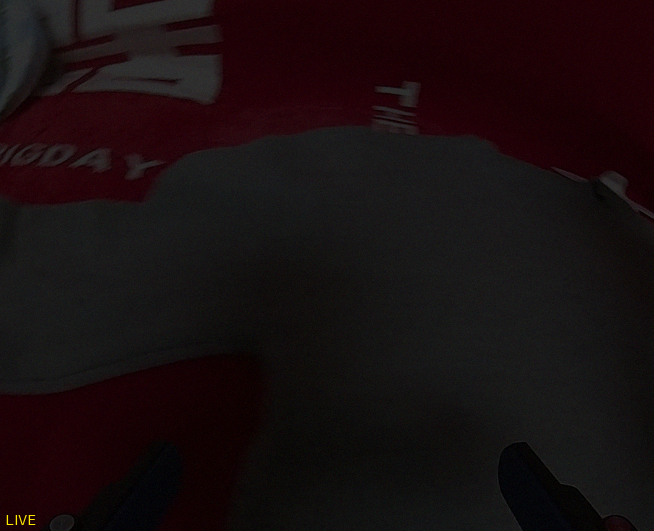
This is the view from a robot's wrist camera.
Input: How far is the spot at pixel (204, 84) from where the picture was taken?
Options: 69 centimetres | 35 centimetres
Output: 35 centimetres
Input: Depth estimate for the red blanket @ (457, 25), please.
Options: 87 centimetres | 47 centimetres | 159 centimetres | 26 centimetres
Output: 26 centimetres
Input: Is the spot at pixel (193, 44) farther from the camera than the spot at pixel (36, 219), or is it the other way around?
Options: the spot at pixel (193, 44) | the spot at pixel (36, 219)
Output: the spot at pixel (193, 44)
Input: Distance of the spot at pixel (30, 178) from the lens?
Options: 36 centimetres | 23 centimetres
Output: 23 centimetres
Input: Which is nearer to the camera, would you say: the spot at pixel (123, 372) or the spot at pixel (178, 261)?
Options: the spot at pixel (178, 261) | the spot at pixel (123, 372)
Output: the spot at pixel (123, 372)
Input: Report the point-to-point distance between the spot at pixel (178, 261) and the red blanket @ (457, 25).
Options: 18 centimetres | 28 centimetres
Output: 28 centimetres
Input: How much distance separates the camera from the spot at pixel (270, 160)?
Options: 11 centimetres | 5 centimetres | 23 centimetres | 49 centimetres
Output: 23 centimetres
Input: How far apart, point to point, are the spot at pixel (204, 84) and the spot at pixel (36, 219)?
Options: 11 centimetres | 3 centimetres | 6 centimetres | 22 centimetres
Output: 22 centimetres
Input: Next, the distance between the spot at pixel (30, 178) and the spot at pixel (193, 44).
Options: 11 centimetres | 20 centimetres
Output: 20 centimetres
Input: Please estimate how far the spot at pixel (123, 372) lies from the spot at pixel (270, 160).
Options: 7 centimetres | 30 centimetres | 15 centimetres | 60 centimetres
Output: 15 centimetres
